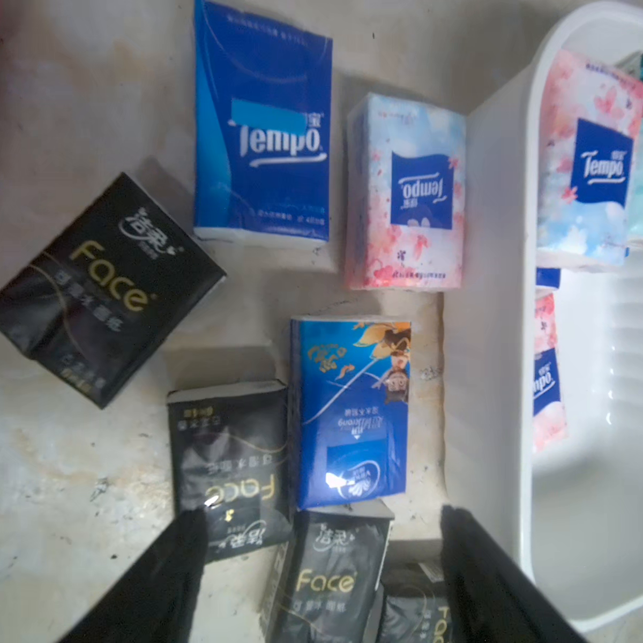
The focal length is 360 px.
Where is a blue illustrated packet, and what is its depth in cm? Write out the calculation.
Position in the image: (352, 356)
Edge pixels: (347, 502), (351, 319)
Span in the image = √((351 - 347)² + (502 - 319)²) = 183 px
True span ≈ 7.2 cm
Distance from the camera = focal length · true span / span in the image = 360 · 7.2 / 183 = 14.2 cm
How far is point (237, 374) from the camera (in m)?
0.161
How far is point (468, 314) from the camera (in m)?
0.168
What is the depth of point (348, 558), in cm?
15.7
